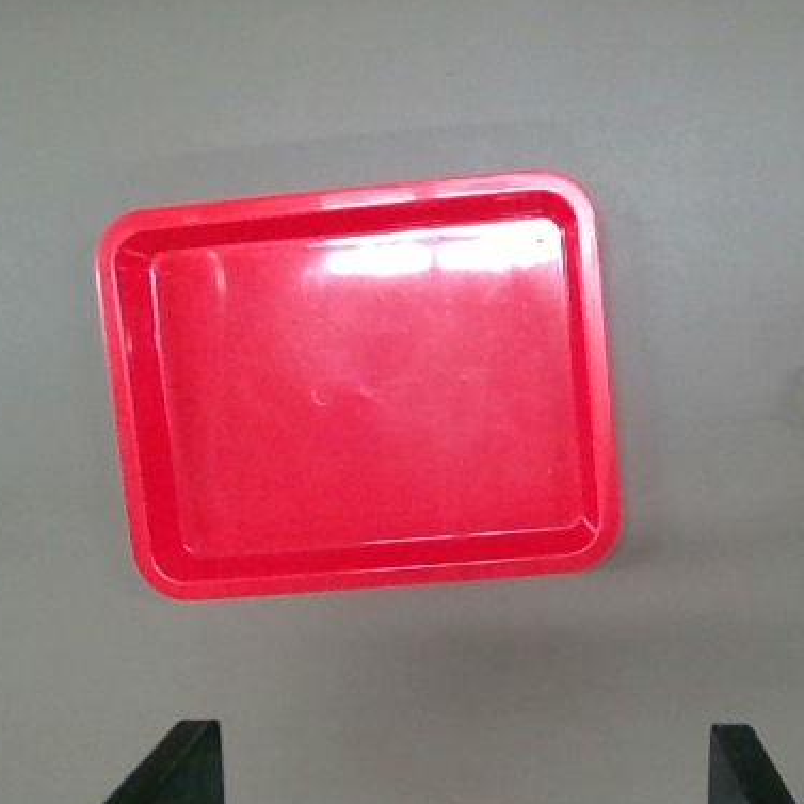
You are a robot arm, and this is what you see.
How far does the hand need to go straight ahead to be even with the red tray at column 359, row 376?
41.7cm

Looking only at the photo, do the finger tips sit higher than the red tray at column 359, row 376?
no

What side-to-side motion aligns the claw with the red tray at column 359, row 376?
10.2cm to the left

